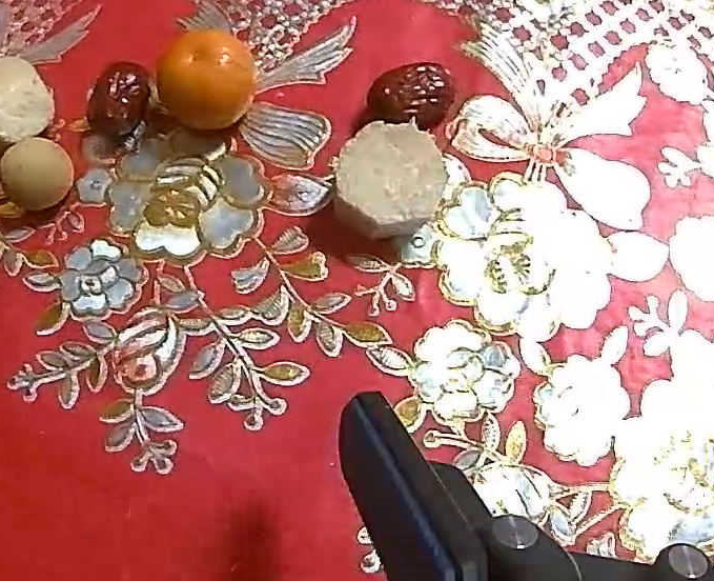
What depth would a depth sensor at the camera report for the point at (199,418), in metres? Return JSON.
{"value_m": 0.173}

Can you tell how far the point at (224,514) is from the camera, in metres? Return JSON.
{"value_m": 0.164}

camera to the point at (585,363) distance pls
[metres] Return JSON.
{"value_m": 0.176}

